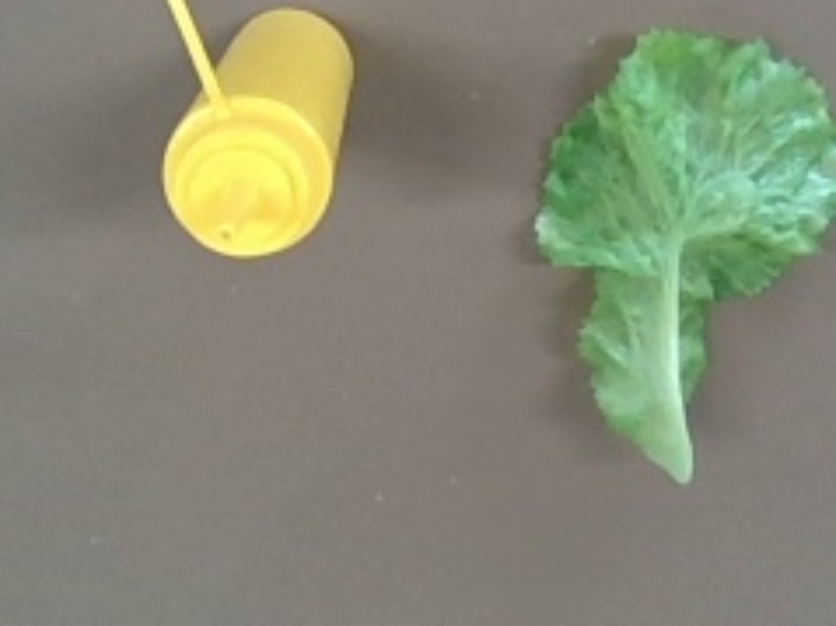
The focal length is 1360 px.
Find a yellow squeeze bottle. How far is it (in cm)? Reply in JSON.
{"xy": [253, 148], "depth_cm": 36.7}
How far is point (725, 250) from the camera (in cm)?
53.2
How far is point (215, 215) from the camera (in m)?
0.37
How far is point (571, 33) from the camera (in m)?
0.52
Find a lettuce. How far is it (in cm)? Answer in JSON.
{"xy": [704, 173], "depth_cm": 51.3}
